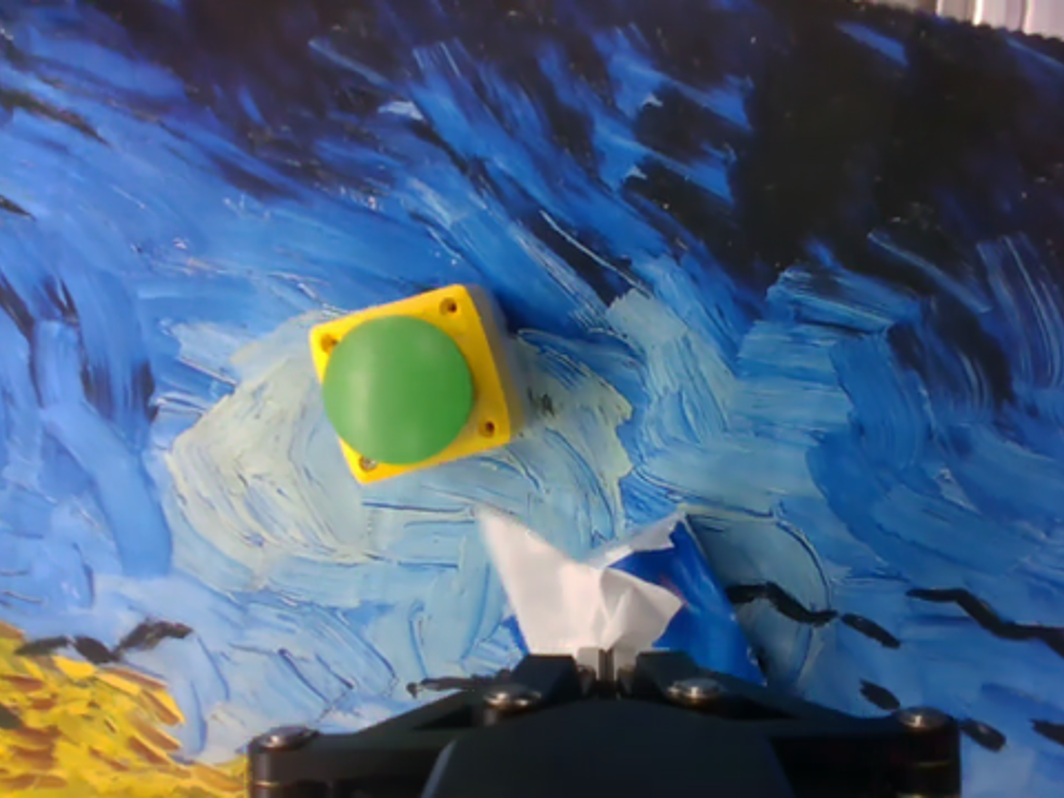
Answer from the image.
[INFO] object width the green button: 0.058 m
